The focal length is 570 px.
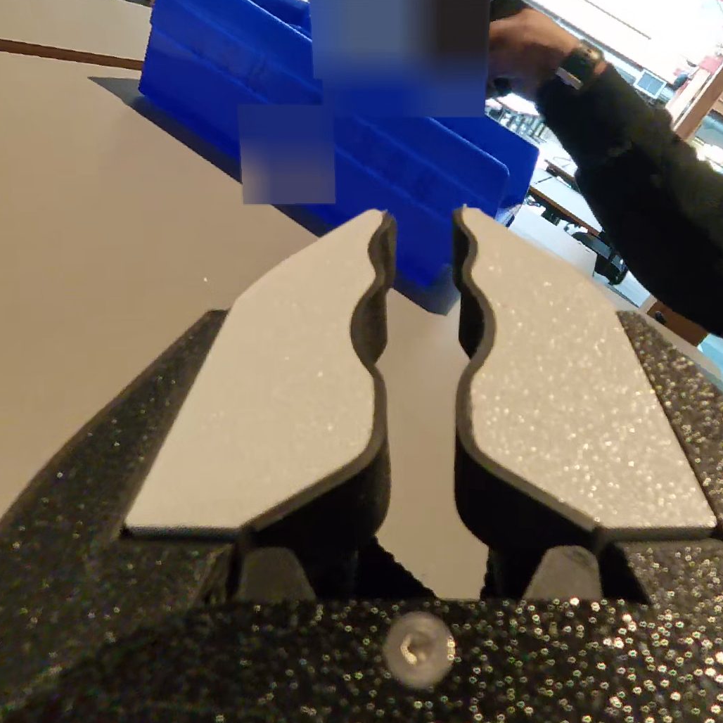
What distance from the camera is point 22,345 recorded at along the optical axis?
20.8 centimetres

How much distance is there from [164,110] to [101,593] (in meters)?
0.43

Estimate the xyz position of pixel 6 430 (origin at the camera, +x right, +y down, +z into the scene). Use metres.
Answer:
(-0.101, 0.017, 0.184)

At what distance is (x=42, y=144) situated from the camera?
30.5 centimetres

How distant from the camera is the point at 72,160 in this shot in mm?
306

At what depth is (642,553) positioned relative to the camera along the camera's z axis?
0.06 m

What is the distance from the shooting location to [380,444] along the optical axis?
0.08m

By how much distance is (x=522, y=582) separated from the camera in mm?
218

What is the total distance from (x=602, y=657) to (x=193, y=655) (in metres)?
0.04

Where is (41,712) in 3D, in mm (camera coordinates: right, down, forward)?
(-25, 27, 55)

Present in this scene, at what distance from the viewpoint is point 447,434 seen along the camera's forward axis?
279 millimetres

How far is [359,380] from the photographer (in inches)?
3.34

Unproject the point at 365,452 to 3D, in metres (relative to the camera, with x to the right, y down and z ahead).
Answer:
(0.001, 0.011, 0.075)

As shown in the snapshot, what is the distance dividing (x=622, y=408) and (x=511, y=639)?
0.04m

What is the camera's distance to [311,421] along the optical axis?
0.262ft
